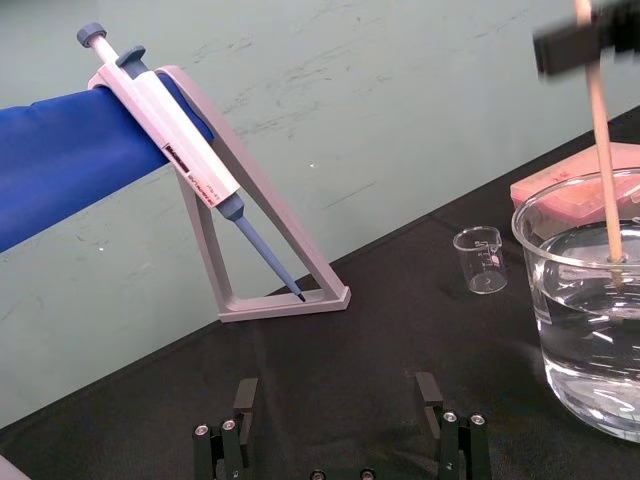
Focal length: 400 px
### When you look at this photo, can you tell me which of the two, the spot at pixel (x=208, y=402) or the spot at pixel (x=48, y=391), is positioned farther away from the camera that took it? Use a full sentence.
Out of the spot at pixel (x=208, y=402) and the spot at pixel (x=48, y=391), the one further from the camera is the spot at pixel (x=48, y=391).

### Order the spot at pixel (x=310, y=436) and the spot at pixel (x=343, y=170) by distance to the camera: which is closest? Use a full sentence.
Between the spot at pixel (x=310, y=436) and the spot at pixel (x=343, y=170), the one that comes first in depth is the spot at pixel (x=310, y=436).

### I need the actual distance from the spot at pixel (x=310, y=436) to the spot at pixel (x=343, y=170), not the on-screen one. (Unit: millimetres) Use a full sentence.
The distance from the spot at pixel (x=310, y=436) to the spot at pixel (x=343, y=170) is 562mm.

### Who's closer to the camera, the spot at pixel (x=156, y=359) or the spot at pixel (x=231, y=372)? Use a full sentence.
Between the spot at pixel (x=231, y=372) and the spot at pixel (x=156, y=359), the nearer to the camera turns out to be the spot at pixel (x=231, y=372).

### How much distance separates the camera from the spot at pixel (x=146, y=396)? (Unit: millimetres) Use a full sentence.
Looking through the camera, the spot at pixel (x=146, y=396) is about 389mm away.

